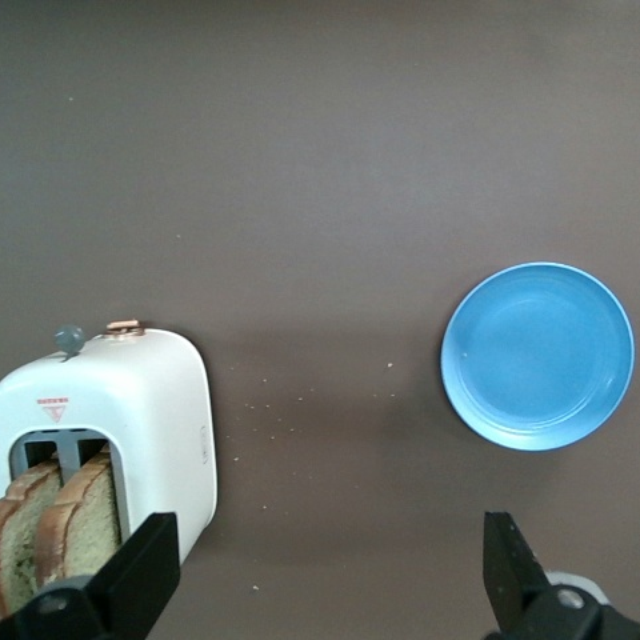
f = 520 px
If a wipe transition reveals the image starting from the right edge, is the gripper revealed after or before the white toaster?
before
Which way, right or left, should the white toaster be pushed, as seen from the camera, to bring it to the middle of the picture?
right
